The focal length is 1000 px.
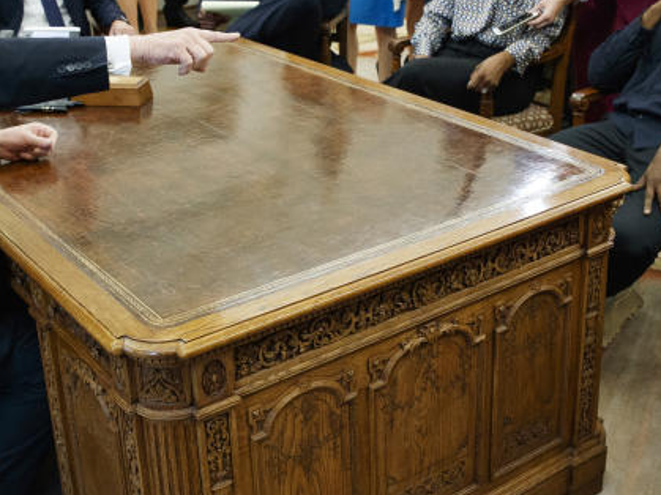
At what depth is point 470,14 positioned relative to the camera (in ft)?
11.1

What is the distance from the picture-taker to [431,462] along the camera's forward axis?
2.00 meters

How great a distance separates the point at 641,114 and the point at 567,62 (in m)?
0.55

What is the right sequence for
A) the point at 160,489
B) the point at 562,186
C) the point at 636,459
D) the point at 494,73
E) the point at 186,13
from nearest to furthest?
the point at 160,489, the point at 562,186, the point at 636,459, the point at 494,73, the point at 186,13

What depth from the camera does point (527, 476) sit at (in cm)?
219

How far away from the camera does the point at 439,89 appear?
3355mm

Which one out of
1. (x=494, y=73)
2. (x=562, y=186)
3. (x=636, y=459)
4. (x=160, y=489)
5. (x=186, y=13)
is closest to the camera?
(x=160, y=489)

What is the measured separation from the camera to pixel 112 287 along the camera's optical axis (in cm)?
170

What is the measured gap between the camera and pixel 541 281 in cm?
201

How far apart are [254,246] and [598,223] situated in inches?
29.2

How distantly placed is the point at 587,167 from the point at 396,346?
2.02 feet

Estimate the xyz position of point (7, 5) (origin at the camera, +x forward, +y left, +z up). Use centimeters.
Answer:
(349, 113, 85)

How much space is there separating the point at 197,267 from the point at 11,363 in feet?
1.89

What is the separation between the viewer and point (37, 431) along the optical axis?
217cm

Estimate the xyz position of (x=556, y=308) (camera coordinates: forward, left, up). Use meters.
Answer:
(2.09, -0.47, -0.13)

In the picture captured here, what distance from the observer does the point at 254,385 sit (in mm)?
1663

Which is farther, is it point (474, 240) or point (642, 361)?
point (642, 361)

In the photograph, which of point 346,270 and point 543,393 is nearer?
point 346,270

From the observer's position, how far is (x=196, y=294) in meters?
1.66

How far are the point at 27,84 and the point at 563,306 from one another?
3.80 feet

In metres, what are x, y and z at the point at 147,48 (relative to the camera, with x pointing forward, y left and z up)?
(1.90, 0.35, 0.38)

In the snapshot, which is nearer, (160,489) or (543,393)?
(160,489)

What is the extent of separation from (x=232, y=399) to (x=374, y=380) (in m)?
0.30
